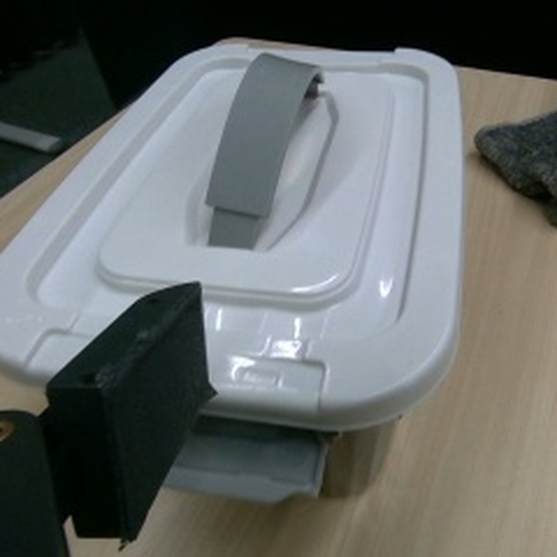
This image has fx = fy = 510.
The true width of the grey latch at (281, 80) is 2.5 cm.
